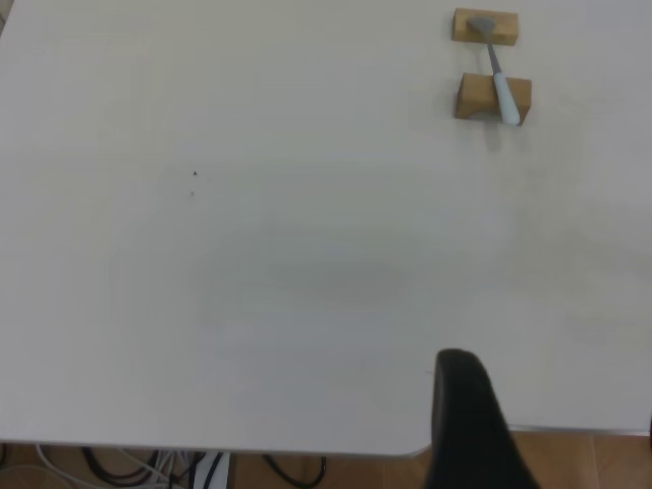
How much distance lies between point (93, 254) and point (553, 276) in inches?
14.77

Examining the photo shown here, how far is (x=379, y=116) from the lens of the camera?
0.575m

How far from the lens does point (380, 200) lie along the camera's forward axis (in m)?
0.537

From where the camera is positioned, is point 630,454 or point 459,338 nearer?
point 459,338

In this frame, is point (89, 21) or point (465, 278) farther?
point (89, 21)

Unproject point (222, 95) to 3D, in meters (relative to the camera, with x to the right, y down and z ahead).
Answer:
(-0.103, -0.147, 0.587)

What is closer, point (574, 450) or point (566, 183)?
point (566, 183)

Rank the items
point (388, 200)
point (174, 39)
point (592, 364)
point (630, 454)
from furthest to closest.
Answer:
point (630, 454)
point (174, 39)
point (388, 200)
point (592, 364)

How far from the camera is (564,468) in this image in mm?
1330

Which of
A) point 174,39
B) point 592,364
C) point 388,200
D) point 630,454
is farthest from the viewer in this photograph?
point 630,454

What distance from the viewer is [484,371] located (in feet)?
1.469

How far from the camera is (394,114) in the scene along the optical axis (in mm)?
576

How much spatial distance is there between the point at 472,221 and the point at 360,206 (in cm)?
9.5

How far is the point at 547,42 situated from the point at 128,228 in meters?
0.430

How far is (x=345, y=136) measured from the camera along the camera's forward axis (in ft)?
1.857

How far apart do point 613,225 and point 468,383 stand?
1.536 feet

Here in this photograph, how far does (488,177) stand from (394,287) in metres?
0.134

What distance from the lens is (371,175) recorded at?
21.55 inches

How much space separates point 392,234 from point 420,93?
0.152m

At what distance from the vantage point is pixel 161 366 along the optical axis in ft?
1.561

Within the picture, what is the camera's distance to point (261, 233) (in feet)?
1.719

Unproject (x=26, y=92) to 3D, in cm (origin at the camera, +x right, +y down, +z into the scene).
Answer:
(-28.6, -15.0, 59.0)

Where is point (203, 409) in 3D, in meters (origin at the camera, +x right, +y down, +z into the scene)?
(-0.095, 0.116, 0.462)
